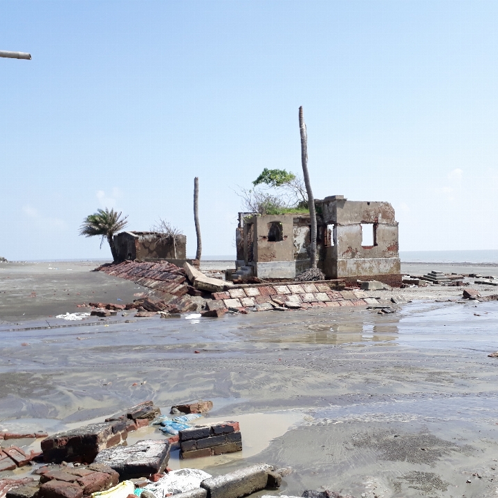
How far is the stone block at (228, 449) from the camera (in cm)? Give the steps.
Opposite edges: (212, 448), (242, 443)
Real size ≈ 24.1 cm
Size in the image = √((242 − 212)² + (448 − 443)²) = 30 px
Focal length ≈ 530 px
Distance from the camera = focal length × real size ÷ size in the image = 530 × 24.1 ÷ 30 = 425.8 cm
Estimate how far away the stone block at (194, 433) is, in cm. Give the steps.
Opposite edges: (179, 436), (211, 431)
Real size ≈ 25.2 cm
Size in the image = √((211 − 179)² + (436 − 431)²) = 32 px
Distance from the camera = focal length × real size ÷ size in the image = 530 × 25.2 ÷ 32 = 417.4 cm
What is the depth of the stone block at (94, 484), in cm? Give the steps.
Opposite edges: (82, 487), (117, 478)
Real size ≈ 23.0 cm
Size in the image = √((117 − 82)² + (487 − 478)²) = 36 px
Distance from the camera = focal length × real size ÷ size in the image = 530 × 23.0 ÷ 36 = 338.6 cm
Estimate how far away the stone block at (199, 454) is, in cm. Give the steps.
Opposite edges: (180, 455), (213, 451)
Real size ≈ 26.1 cm
Size in the image = √((213 − 180)² + (455 − 451)²) = 33 px
Distance from the camera = focal length × real size ÷ size in the image = 530 × 26.1 ÷ 33 = 419.2 cm
